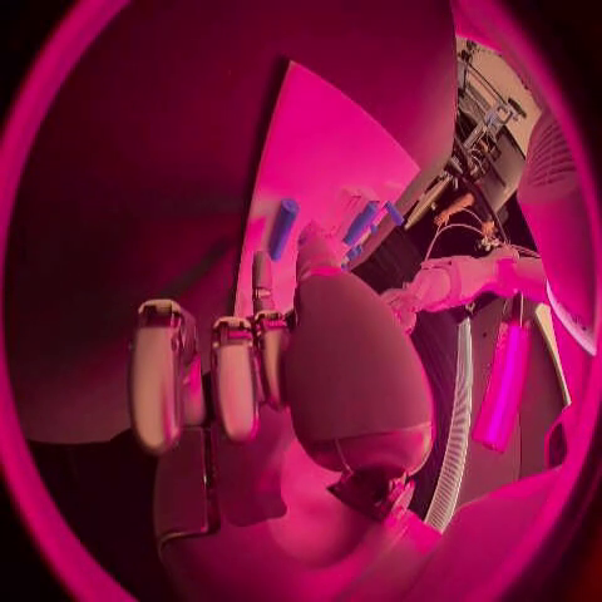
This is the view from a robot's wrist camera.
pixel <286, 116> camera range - 7 centimetres.
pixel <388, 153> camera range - 16 centimetres.
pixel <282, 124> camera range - 8 centimetres.
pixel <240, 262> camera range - 15 centimetres.
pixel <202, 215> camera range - 9 centimetres.
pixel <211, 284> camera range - 15 centimetres.
